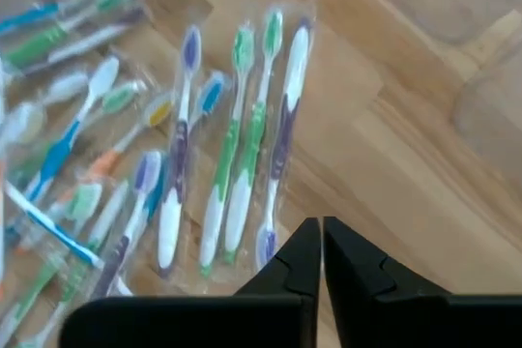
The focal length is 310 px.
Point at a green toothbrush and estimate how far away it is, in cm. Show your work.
Location: (245, 38)
Endpoints: (206, 276), (248, 26)
Size in pixels = sqrt((248 - 206)^2 + (276 - 26)^2) = 254 px
Actual size ≈ 18.8 cm
Depth = focal length * actual size / size in pixels = 310 * 18.8 / 254 = 22.9 cm
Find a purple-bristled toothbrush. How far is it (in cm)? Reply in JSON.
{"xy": [266, 241], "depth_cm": 22.8}
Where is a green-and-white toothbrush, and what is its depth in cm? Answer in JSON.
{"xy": [273, 37], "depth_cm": 22.8}
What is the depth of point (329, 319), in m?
0.225
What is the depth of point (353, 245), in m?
0.081
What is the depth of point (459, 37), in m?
0.215
